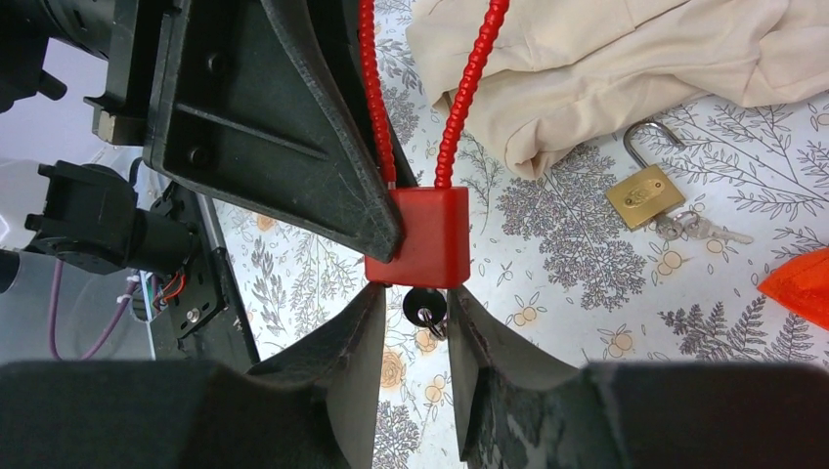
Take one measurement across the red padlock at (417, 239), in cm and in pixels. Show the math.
Real size ≈ 3.0 cm
Opposite edges: (417, 188), (417, 286)
Size in pixels = 286 − 188 = 98 px
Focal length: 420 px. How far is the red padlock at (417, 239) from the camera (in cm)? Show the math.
Distance from the camera = focal length × real size / size in pixels = 420 × 3.0 / 98 = 12.9 cm
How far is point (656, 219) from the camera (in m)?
0.270
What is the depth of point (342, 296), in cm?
37.1
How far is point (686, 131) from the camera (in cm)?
28.0
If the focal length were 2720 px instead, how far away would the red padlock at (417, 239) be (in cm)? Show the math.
Distance from the camera = focal length × real size / size in pixels = 2720 × 3.0 / 98 = 83.3 cm
